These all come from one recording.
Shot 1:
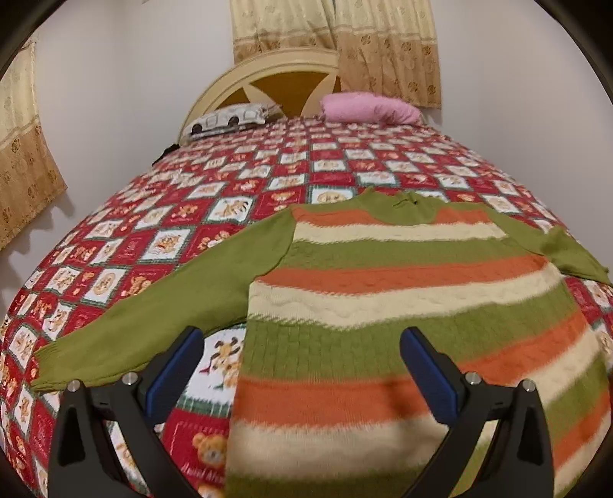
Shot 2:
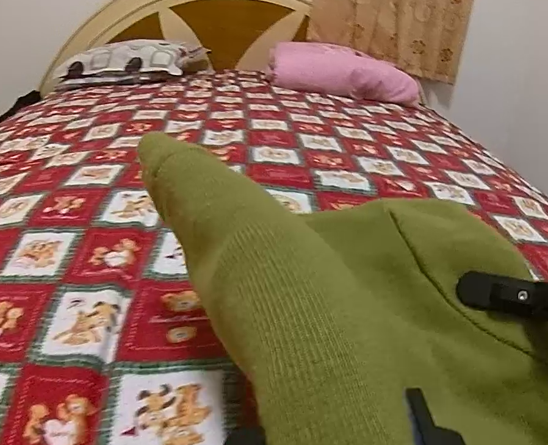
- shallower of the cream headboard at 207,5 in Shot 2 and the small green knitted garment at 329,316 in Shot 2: the small green knitted garment
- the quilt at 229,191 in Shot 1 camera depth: 0.466 m
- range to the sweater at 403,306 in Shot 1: 0.195 m
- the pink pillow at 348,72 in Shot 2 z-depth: 1.235 m
